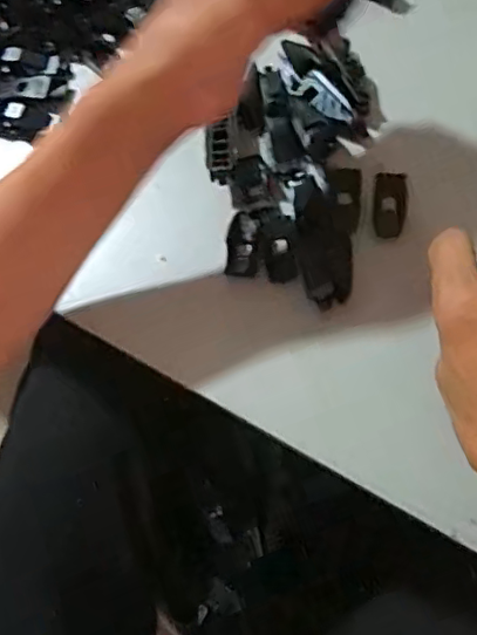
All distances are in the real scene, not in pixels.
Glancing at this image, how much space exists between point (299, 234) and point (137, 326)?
106mm

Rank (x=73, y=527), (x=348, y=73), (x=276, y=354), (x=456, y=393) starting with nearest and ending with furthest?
(x=456, y=393), (x=276, y=354), (x=348, y=73), (x=73, y=527)

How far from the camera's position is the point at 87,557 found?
1.686 feet

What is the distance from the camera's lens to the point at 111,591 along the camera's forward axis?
0.509 m

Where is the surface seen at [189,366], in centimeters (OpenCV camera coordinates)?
(-2.7, 2.6, 36.1)

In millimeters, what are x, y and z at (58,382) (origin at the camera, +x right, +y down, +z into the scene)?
(-140, 50, 520)

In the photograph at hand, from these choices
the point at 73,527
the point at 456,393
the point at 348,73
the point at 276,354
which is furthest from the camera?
the point at 73,527

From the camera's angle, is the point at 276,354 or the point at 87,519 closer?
the point at 276,354

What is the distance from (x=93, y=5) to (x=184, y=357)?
257mm

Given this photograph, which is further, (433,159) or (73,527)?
(73,527)

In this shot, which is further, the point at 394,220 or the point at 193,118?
the point at 394,220

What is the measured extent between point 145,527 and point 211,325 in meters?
0.232

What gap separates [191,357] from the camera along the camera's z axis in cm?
36.3

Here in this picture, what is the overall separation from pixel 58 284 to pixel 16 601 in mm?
284

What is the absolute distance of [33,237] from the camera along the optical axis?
0.992 ft

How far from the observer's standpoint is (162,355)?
364 mm

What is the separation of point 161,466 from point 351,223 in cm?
26.7

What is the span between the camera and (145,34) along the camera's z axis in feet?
0.902

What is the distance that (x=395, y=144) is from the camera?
0.387m

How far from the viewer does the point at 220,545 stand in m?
0.526

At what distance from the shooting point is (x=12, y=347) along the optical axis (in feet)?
1.112

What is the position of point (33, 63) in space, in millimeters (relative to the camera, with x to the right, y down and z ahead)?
(-138, -171, 437)

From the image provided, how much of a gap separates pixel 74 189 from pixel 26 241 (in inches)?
1.29
